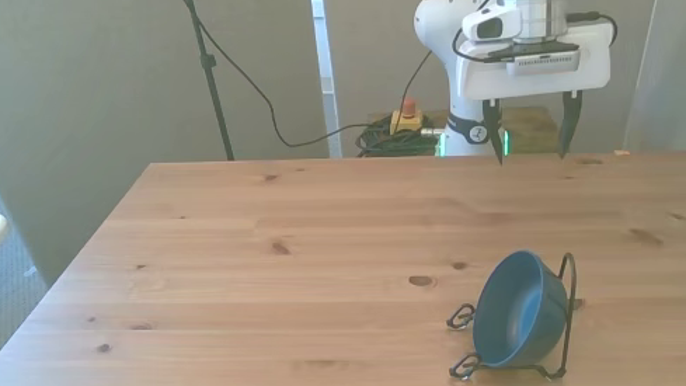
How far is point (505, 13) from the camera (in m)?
0.656
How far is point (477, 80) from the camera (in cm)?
70.7
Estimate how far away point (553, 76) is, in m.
0.704
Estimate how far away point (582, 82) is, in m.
0.707
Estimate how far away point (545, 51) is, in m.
0.692
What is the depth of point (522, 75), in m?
0.703
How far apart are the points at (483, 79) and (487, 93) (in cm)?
2.0
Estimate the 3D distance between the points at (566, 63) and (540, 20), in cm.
7.8
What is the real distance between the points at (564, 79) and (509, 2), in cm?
12.6
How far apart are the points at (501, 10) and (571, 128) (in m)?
0.189
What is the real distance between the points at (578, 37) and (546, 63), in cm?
4.9
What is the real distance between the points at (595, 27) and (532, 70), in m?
0.093
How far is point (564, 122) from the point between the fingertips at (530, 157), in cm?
6.8
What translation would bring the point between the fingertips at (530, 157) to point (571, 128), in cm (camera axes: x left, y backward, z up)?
-4.7, 3.2, 3.8
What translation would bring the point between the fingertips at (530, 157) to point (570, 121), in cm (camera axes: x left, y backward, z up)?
-4.4, 3.7, 4.6
